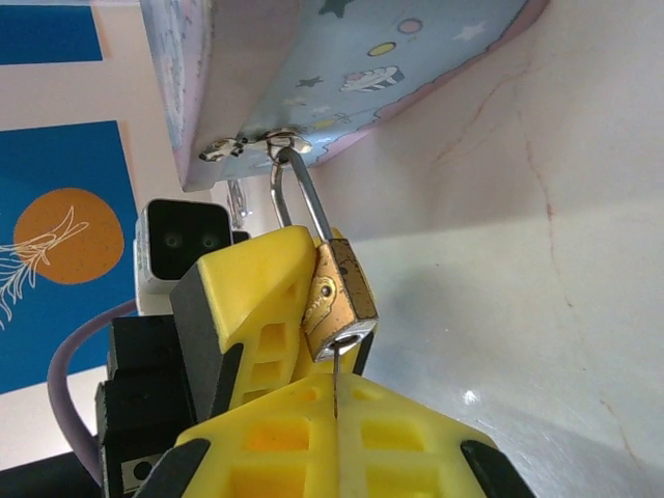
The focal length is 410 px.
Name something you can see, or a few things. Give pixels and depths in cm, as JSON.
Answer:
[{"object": "brass padlock", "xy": [337, 301], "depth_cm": 11.0}, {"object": "thin key", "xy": [335, 380], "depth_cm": 8.6}]

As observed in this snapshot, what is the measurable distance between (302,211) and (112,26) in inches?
27.49

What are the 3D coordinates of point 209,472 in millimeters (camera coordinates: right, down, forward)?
(-17, 31, 56)

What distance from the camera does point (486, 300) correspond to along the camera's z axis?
0.414 feet

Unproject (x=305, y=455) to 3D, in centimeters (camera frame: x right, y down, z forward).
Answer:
(-0.4, 3.1, 6.1)

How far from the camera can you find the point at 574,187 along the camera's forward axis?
0.299 ft

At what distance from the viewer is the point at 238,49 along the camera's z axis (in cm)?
7.4

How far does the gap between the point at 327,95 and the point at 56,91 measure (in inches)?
30.77

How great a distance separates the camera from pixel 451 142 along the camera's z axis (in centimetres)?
12.5

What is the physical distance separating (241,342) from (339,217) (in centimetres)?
11.8

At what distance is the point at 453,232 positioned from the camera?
134mm

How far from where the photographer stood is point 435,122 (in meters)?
0.131

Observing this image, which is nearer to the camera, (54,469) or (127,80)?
(54,469)

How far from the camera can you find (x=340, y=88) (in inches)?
4.22

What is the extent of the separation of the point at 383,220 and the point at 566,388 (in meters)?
0.094

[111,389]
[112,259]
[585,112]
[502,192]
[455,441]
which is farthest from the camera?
[112,259]

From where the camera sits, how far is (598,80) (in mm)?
81
